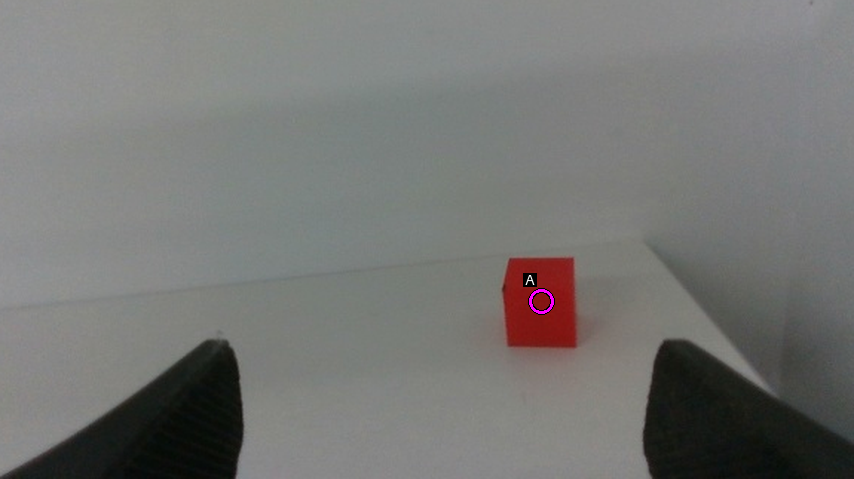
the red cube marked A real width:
5.0 centimeters
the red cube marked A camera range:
48.2 centimeters
